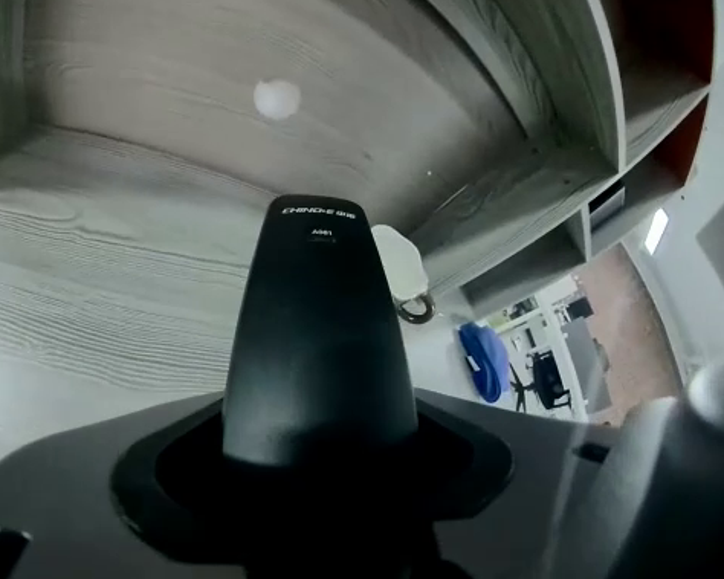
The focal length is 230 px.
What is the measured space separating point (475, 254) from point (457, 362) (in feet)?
0.60

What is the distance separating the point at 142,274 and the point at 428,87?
341 mm

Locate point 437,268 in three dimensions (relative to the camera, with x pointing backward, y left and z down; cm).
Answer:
(-37.0, -12.1, -3.3)

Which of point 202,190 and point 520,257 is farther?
point 520,257

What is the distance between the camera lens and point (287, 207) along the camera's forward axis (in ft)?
0.40

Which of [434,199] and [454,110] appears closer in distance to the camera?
[454,110]

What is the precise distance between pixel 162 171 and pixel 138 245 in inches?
4.14

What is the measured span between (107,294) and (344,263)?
0.572ft

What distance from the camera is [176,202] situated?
174 millimetres

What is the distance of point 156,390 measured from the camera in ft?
0.36

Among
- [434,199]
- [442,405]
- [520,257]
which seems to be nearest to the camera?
[442,405]

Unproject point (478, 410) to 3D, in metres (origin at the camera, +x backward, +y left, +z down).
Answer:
(-0.095, -0.053, 0.053)

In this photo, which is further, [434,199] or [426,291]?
[434,199]

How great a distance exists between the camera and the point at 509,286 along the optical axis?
50.7 centimetres

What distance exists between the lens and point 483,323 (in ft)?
1.81

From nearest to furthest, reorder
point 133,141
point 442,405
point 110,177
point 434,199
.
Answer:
1. point 442,405
2. point 110,177
3. point 133,141
4. point 434,199

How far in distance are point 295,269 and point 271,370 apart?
4.6 centimetres

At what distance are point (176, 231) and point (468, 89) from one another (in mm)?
355

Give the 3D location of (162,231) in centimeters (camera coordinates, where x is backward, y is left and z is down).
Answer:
(-15.4, 17.6, -5.1)

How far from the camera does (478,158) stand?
0.995 feet

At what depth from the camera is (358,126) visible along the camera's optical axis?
0.23 metres

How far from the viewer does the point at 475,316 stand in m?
0.54

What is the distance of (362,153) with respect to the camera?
270mm
